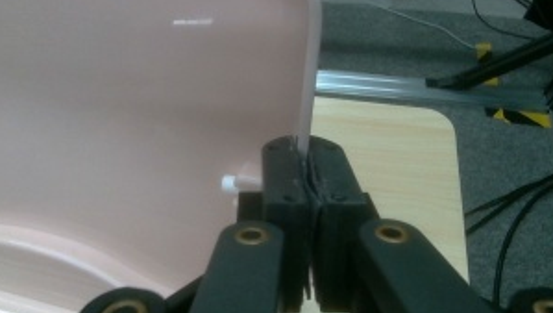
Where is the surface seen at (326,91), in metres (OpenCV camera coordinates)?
(0.149, -0.196, 1.210)

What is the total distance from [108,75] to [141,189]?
0.05 meters

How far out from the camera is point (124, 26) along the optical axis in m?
0.16

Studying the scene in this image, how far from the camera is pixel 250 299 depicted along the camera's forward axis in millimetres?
58

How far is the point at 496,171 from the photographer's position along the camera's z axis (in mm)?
1052

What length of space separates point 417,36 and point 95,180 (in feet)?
4.39

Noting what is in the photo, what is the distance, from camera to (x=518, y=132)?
1.11 m

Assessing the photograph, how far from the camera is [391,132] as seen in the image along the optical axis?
0.37 meters

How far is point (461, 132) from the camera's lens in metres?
1.12

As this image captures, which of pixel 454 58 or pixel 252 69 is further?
pixel 454 58

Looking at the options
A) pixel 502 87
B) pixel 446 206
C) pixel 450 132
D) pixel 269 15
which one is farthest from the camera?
pixel 502 87

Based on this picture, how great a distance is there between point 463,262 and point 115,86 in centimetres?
26.9

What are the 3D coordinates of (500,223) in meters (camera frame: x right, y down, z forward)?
(0.531, 0.158, 0.975)

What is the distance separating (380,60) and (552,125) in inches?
19.94

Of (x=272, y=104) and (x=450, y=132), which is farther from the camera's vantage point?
(x=450, y=132)

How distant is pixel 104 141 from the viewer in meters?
0.18

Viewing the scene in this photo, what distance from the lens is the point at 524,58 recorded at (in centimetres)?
106.0
